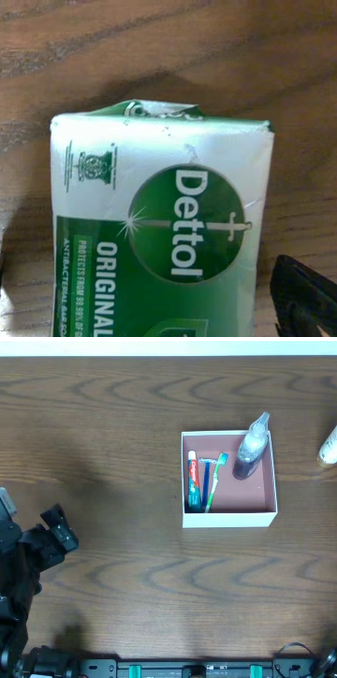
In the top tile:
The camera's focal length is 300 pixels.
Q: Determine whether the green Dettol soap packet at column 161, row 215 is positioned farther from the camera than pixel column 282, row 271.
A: No
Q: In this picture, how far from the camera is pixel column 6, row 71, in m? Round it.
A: 0.09 metres
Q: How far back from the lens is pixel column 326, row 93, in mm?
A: 104 millimetres
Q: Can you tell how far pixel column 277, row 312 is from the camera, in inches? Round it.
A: 4 inches
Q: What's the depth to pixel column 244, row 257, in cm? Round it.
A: 7 centimetres
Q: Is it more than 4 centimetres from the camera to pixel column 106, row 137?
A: Yes
